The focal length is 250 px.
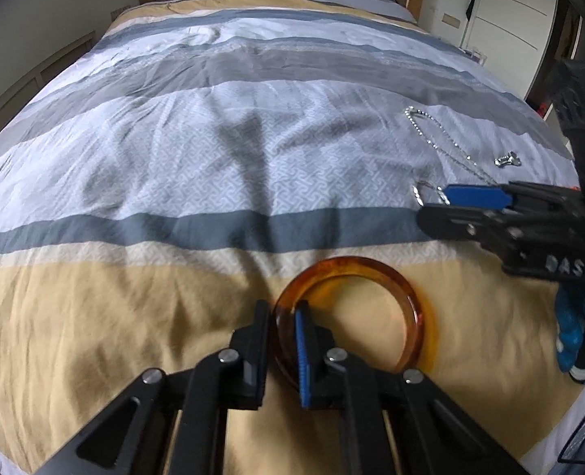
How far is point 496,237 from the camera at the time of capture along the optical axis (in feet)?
0.299

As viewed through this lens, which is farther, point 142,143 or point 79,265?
point 142,143

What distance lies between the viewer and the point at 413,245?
0.454 ft

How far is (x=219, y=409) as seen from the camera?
2.09 inches

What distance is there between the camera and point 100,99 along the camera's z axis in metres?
0.228

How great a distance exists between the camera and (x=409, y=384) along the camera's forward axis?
0.061 m

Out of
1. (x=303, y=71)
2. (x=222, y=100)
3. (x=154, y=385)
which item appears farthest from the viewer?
(x=303, y=71)

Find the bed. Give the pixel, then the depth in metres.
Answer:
[245,131], 0.181 metres

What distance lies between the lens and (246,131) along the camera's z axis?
0.181 meters

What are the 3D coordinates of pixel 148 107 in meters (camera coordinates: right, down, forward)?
(-0.148, -0.138, 0.203)

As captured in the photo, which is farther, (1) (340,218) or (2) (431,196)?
(2) (431,196)

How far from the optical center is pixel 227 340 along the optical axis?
101 millimetres

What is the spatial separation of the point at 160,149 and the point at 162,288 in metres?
0.117

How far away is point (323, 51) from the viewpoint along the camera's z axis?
1.080ft

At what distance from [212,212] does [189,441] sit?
0.390 ft

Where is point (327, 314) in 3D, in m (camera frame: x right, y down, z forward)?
(0.017, 0.037, 0.115)

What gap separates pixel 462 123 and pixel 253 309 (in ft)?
1.087

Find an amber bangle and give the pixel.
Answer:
[395,291]
